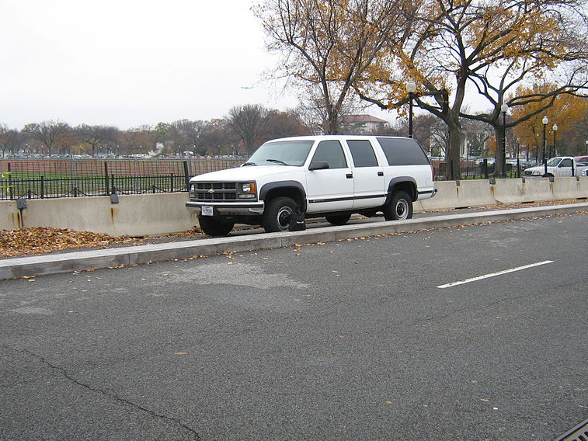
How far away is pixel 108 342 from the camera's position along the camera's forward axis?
17.3 ft

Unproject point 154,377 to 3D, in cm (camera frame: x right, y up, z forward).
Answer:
(-104, -118, 444)

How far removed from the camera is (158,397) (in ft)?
13.4

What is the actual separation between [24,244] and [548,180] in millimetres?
20665

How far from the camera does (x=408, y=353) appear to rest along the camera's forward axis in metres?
5.07

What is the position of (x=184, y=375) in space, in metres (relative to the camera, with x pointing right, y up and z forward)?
(-0.83, -1.17, 4.50)

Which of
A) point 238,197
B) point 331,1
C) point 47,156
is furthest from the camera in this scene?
point 47,156

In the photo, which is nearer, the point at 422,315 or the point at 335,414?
the point at 335,414

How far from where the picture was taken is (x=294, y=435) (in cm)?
355

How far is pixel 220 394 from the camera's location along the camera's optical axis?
4.13 meters

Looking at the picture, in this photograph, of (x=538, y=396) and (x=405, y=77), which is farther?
(x=405, y=77)

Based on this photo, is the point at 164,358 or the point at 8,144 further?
the point at 8,144

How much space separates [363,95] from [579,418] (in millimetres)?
29993

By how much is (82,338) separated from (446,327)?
11.3 ft

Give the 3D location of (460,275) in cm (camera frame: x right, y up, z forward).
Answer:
(238, -78, 853)

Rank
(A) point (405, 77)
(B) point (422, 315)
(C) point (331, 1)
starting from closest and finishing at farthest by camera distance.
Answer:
(B) point (422, 315) < (C) point (331, 1) < (A) point (405, 77)

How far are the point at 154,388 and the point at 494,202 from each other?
19.8m

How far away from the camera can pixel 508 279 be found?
8.25 metres

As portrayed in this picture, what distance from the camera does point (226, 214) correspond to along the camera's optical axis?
38.2 feet

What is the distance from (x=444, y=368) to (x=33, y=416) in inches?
118

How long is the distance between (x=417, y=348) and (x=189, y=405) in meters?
2.17

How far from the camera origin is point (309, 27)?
90.1 ft

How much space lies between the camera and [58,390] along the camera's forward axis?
417 cm
